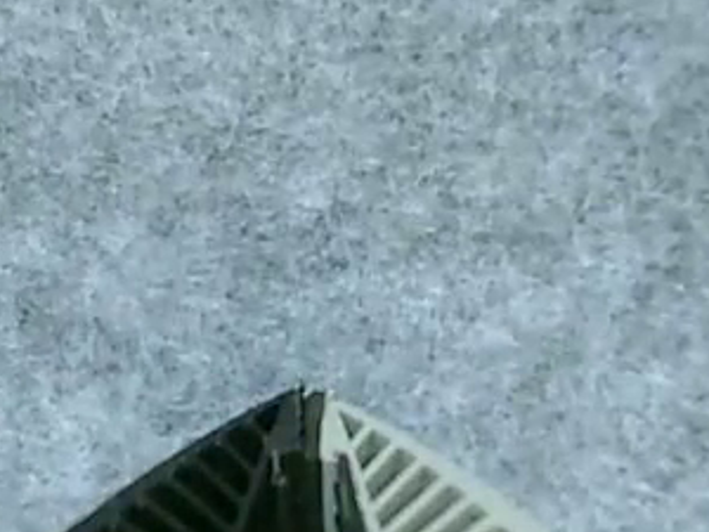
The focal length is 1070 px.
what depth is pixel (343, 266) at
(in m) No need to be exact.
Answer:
0.13
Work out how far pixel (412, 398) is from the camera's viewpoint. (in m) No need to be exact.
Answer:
0.14
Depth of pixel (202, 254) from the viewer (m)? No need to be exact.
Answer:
0.14
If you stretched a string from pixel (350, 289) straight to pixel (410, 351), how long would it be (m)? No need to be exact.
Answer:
0.01
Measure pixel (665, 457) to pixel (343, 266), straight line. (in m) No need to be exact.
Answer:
0.05
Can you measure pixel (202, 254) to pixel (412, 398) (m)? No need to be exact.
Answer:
0.03
